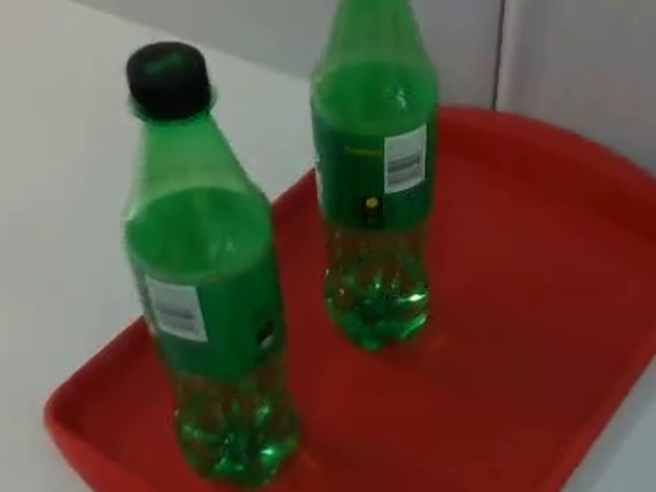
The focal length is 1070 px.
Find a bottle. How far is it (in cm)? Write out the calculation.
Pixel: (196, 221)
Edge pixels: (135, 274), (274, 255)
Size in pixels = √((274 - 135)² + (274 - 255)²) = 140 px
Physical size ≈ 5.8 cm
Distance = focal length · physical size / size in pixels = 1070 · 5.8 / 140 = 44.3 cm
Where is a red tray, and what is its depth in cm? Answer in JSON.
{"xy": [443, 441], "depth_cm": 57.1}
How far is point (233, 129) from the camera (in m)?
0.754
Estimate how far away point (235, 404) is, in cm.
50.4
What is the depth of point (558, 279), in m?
0.653
